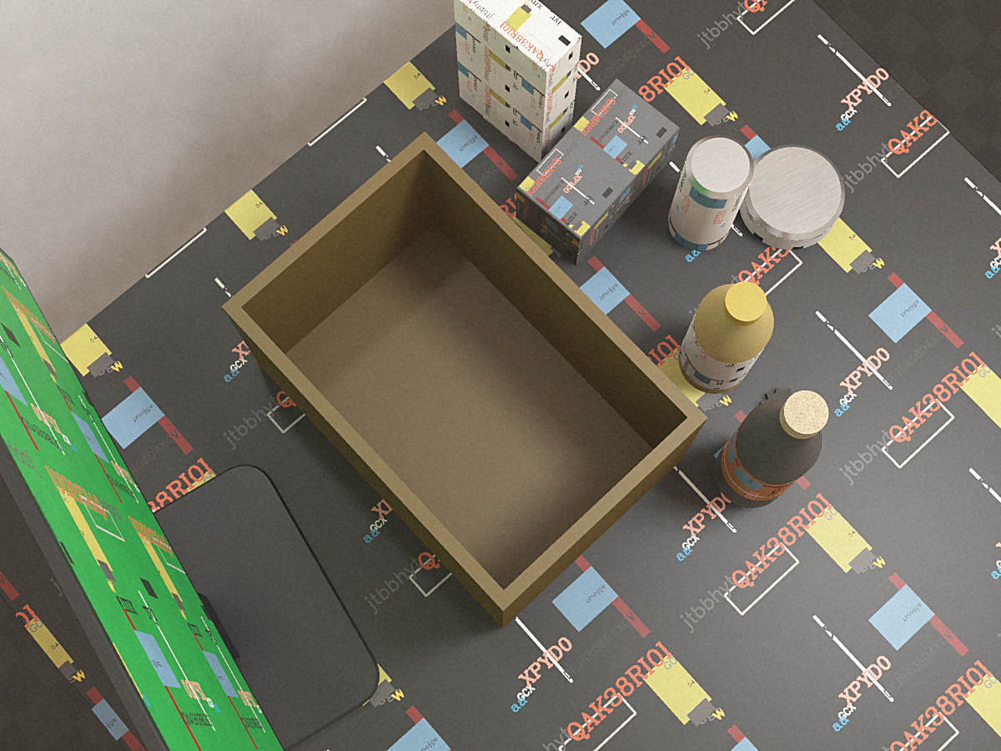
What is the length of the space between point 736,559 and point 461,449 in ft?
0.790

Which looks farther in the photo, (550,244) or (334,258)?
(550,244)

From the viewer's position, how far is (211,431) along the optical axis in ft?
4.071

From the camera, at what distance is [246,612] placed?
47.08 inches

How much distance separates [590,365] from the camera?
1.197m

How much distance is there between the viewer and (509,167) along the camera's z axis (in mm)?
1296

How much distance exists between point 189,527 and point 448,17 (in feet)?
3.013

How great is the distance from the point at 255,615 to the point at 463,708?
0.181 m

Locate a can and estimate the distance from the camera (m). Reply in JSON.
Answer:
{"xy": [710, 192], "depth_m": 1.149}

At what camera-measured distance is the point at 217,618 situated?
1185 mm

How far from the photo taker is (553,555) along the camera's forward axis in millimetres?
1047

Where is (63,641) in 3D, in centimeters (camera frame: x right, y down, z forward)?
(-35.0, 21.3, 120.0)

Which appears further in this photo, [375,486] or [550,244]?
[550,244]

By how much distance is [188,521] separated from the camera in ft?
3.980

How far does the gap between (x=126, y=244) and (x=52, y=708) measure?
622mm

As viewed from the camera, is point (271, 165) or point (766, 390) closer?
point (766, 390)

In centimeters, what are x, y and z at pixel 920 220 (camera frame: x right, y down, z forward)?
(36.0, -13.3, 128.4)

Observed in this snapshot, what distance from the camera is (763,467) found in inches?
42.74
